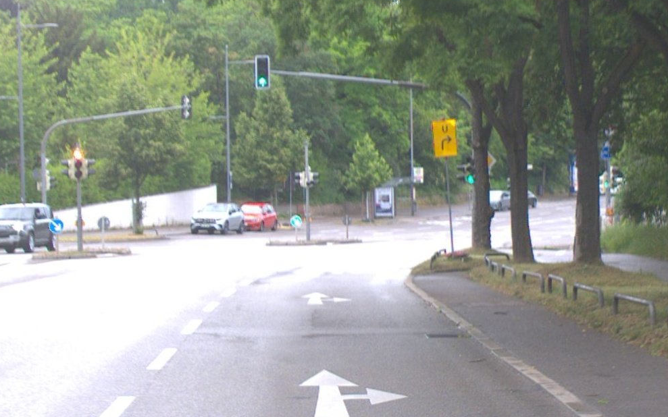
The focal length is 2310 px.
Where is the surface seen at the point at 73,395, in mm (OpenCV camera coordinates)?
(-2188, 1561, 19422)

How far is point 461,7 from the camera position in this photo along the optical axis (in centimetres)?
3969

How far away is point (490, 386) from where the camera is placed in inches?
815

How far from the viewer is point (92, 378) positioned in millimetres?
21235

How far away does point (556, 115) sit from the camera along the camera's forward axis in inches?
2207

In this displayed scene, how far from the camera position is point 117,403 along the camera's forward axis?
18619mm

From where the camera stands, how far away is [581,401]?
60.6 feet

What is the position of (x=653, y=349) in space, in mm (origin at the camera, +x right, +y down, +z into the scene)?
(3241, 1415, 23478)

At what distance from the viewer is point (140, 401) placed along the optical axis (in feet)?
61.0

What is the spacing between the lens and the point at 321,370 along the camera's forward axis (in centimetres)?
2247

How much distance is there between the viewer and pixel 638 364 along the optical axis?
22.6 metres
